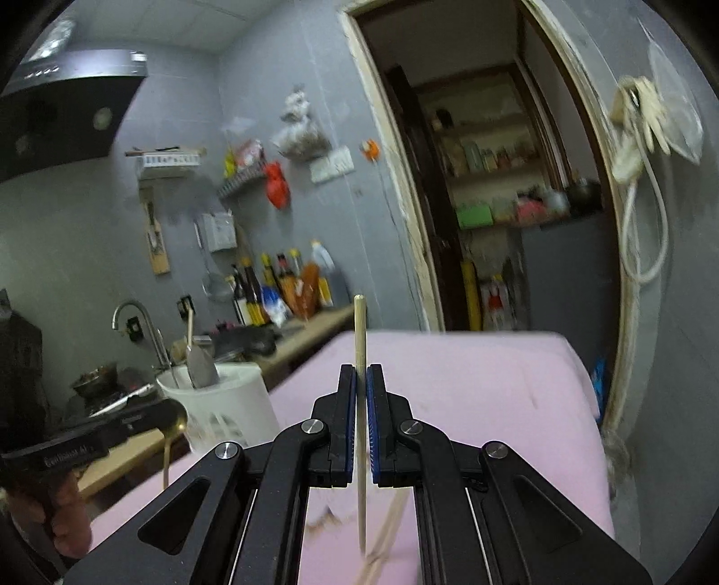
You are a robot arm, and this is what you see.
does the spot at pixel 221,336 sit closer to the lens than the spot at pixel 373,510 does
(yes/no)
no
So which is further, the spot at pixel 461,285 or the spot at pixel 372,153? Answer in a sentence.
Out of the spot at pixel 461,285 and the spot at pixel 372,153, the one further from the camera is the spot at pixel 461,285.
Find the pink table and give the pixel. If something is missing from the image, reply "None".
472,374
